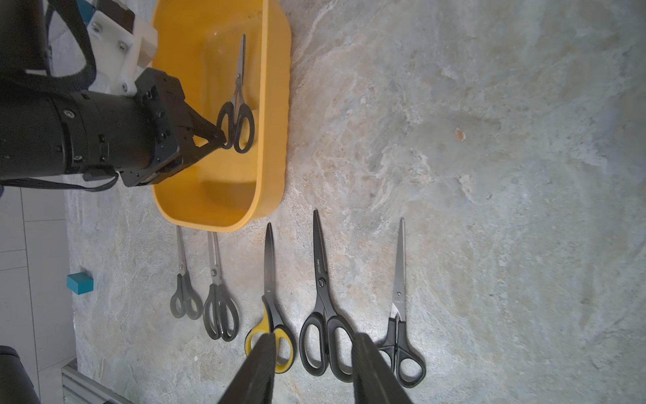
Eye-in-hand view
Prompt: The mustard-yellow storage box at (276, 105) vs the teal block at (80, 282): is the first one nearer the camera?
Response: yes

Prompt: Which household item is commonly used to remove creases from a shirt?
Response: A clothes iron

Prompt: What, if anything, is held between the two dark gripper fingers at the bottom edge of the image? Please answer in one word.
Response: Nothing

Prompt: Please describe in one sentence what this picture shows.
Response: Several pairs of scissors are laid out in a row on a stone-patterned surface beside a yellow container that holds another pair, with a black robotic arm reaching over the container.

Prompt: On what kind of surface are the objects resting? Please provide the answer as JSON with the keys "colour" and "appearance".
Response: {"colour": "grey", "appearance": "marbled, stone-like"}

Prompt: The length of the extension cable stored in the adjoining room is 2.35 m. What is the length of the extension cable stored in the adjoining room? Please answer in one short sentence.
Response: The extension cable is 2.35 m long.

